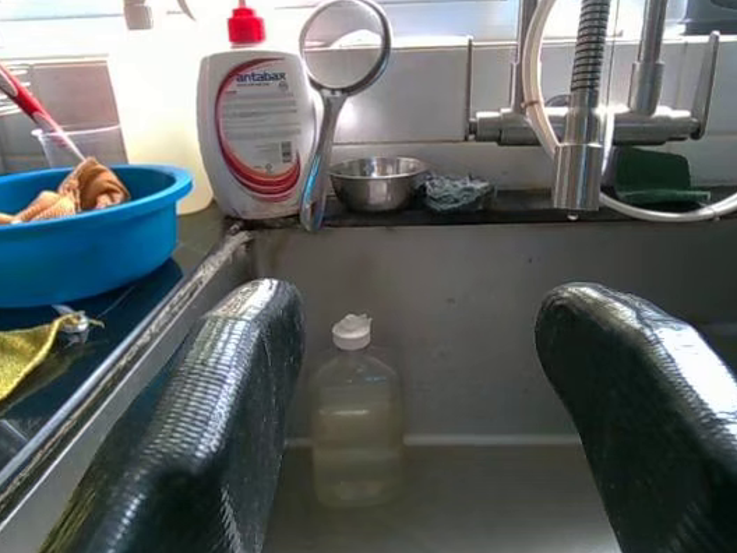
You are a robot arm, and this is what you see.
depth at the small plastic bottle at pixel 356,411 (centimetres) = 46
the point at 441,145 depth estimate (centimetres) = 50
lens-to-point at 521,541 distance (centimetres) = 45
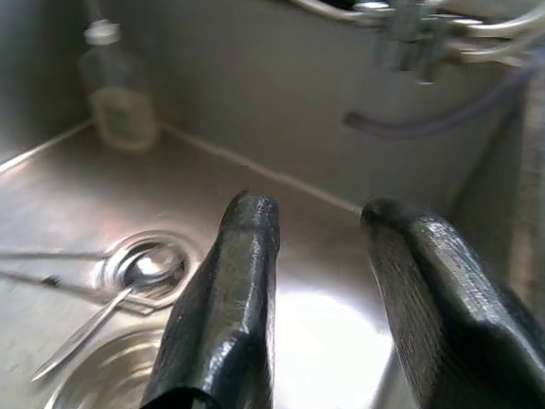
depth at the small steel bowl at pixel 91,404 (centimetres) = 32
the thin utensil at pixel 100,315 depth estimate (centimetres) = 38
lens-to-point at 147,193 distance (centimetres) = 51
